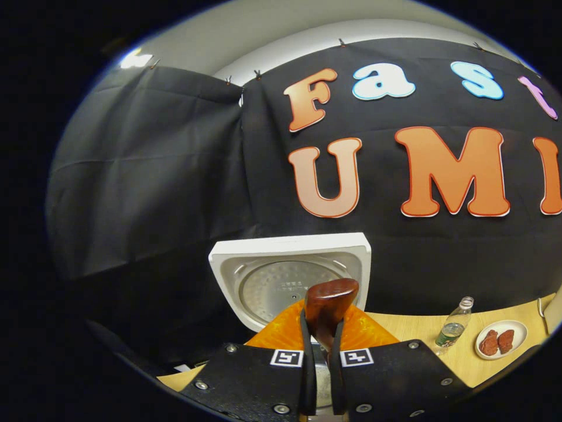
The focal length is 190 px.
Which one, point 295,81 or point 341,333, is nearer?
point 341,333

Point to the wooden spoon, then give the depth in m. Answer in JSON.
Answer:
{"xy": [326, 308], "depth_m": 0.083}

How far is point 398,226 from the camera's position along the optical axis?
1.558ft

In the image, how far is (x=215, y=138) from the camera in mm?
941

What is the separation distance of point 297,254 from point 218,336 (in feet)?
3.473

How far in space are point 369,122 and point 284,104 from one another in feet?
1.366

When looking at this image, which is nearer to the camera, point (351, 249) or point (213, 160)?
point (351, 249)

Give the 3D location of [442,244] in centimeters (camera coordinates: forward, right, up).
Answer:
(37.9, 45.6, -10.9)

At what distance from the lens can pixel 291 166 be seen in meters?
0.735

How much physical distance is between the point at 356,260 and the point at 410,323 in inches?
18.40

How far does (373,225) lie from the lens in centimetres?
52.9

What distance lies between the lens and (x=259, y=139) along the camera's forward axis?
855mm

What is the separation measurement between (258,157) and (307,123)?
304 millimetres

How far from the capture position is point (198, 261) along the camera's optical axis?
84.3 cm

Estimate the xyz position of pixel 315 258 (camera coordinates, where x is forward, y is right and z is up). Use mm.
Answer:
(216, 40, -65)

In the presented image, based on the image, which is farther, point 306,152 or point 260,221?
point 260,221

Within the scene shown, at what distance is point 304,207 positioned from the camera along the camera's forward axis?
0.714 metres

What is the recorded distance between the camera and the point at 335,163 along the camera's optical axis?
60.0 centimetres
